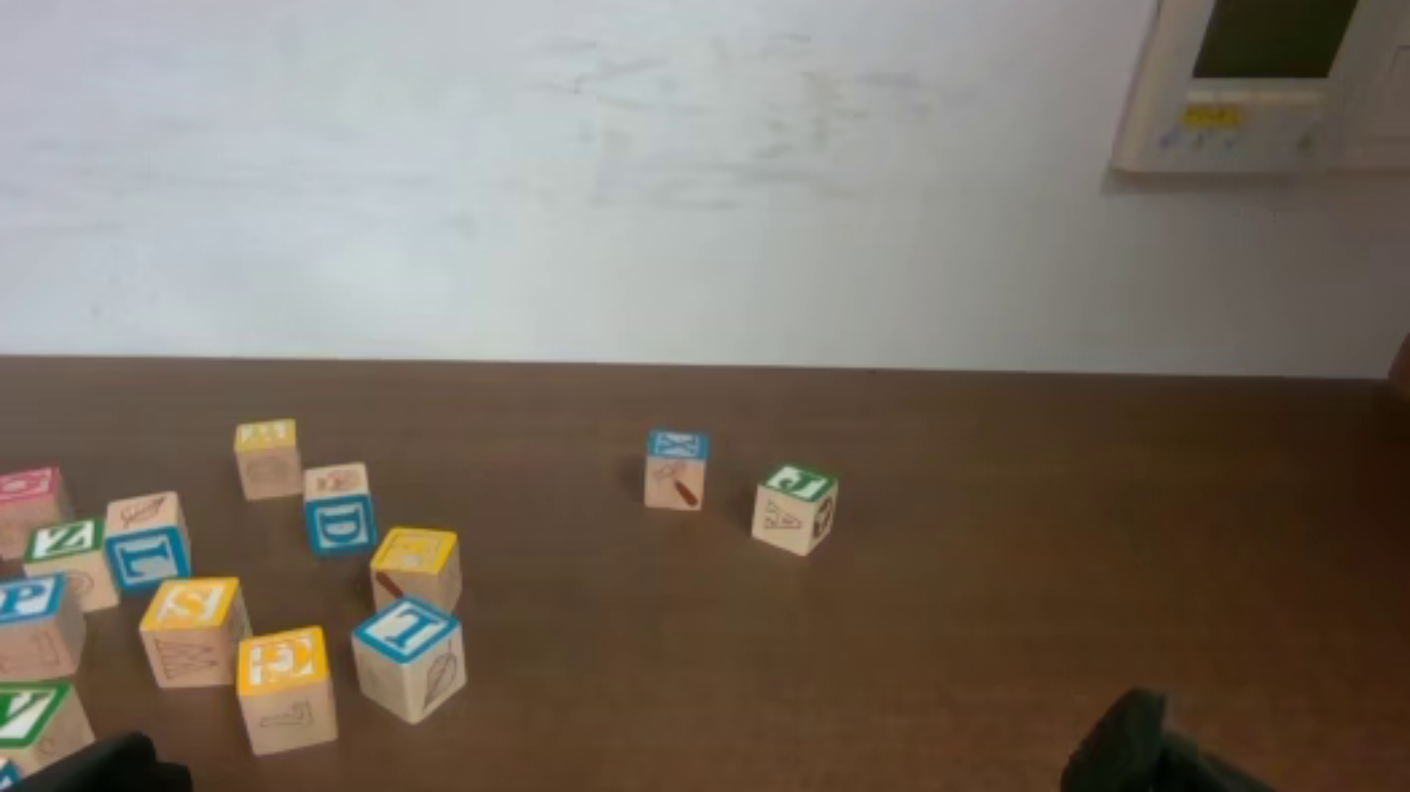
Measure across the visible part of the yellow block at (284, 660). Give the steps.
Physical size ≈ 2.9 cm
Endpoints: (239, 670), (323, 653)
Size in pixels = √((323 - 239)² + (670 - 653)²) = 86 px
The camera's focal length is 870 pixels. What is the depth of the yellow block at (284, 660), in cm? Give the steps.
Depth = focal length · physical size / size in pixels = 870 · 2.9 / 86 = 29.3 cm
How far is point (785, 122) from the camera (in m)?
0.555
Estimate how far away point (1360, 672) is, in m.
0.360
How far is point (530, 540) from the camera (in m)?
0.438
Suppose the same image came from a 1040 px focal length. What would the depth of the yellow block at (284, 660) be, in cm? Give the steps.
Depth = focal length · physical size / size in pixels = 1040 · 2.9 / 86 = 35.1 cm
